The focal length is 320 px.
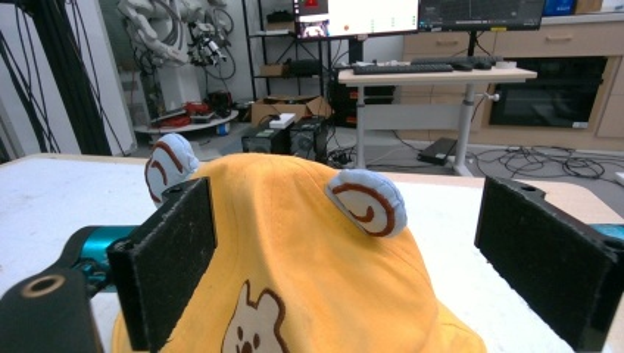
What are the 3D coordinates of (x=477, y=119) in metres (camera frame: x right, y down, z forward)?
(1.177, -0.400, 2.265)

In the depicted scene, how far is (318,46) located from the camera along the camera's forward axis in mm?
2742

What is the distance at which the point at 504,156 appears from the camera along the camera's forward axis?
2098 millimetres

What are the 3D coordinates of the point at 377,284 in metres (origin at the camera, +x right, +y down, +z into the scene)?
(0.029, 0.048, 0.140)

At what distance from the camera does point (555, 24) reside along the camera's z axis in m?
1.880

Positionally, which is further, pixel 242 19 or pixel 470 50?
pixel 242 19

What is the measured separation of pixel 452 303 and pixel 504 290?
45mm

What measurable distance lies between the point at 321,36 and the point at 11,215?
1.450 meters

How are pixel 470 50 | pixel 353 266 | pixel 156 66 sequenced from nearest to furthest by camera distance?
pixel 353 266 < pixel 470 50 < pixel 156 66

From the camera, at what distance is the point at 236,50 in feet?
10.032

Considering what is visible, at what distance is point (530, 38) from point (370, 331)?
7.920 feet

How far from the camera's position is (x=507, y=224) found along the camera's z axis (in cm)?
8.4

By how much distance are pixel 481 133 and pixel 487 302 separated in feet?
7.743

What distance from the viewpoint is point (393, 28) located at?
4.936 feet

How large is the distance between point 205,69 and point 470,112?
2.513 m

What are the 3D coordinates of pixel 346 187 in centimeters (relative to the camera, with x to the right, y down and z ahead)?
(1.4, 0.5, 13.3)

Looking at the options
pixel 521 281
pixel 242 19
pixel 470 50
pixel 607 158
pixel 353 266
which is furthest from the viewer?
pixel 242 19

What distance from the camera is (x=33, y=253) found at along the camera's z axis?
0.315 m

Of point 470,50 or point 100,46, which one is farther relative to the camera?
point 100,46

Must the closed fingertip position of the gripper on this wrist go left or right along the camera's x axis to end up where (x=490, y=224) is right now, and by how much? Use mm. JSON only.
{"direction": "right", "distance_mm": 42}

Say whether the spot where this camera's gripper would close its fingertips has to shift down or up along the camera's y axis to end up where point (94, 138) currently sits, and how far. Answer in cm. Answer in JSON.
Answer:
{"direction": "up", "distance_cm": 15.9}

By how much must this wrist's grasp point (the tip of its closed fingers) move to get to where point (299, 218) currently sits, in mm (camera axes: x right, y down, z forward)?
(-14, 12, 27)

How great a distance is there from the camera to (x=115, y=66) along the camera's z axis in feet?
7.496

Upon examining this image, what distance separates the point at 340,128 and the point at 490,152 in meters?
1.099

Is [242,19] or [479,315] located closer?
[479,315]

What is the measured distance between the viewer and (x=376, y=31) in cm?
152.3

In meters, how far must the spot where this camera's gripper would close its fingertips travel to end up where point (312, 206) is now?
0.034
